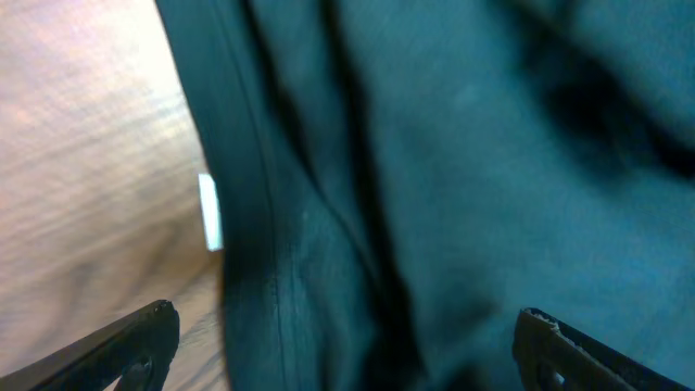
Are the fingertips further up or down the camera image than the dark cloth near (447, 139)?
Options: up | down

down

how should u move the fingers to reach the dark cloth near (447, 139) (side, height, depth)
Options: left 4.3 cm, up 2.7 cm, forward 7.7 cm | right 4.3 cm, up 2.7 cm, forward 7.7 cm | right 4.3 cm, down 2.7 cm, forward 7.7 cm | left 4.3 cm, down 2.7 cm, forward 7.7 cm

right 4.3 cm, up 2.7 cm, forward 7.7 cm

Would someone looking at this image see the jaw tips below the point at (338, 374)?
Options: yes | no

no

